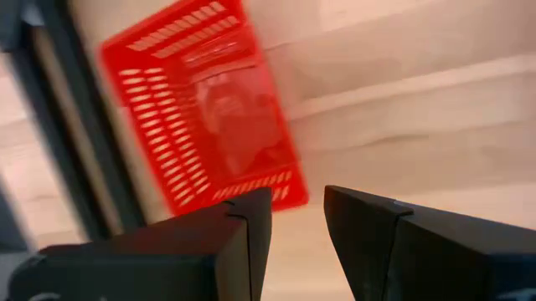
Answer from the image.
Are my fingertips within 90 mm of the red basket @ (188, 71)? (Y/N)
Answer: N
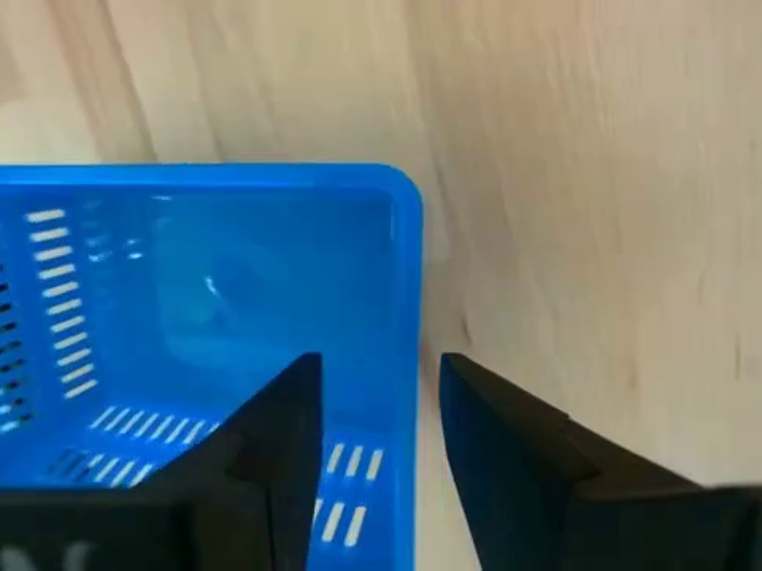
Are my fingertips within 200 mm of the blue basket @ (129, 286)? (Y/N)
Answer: Y
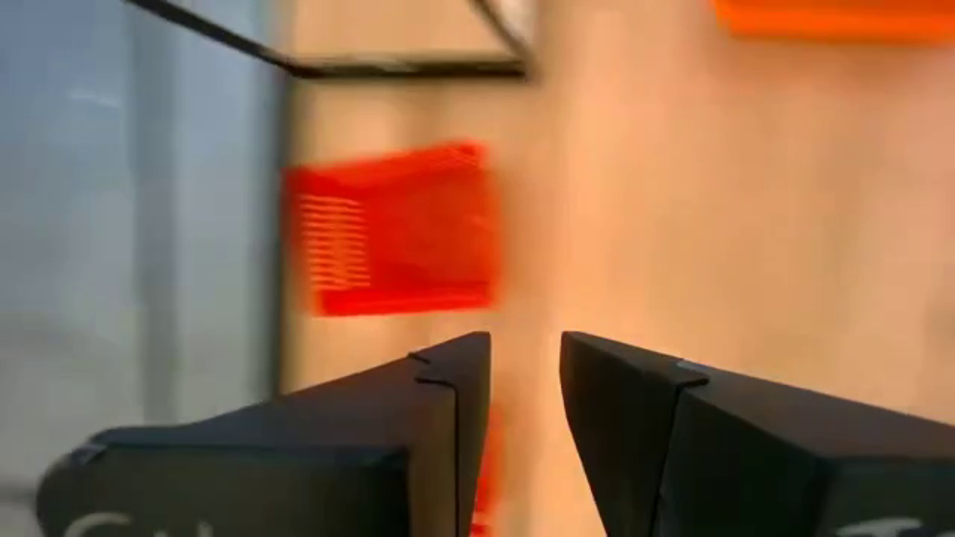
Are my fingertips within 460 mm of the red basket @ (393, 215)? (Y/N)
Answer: Y
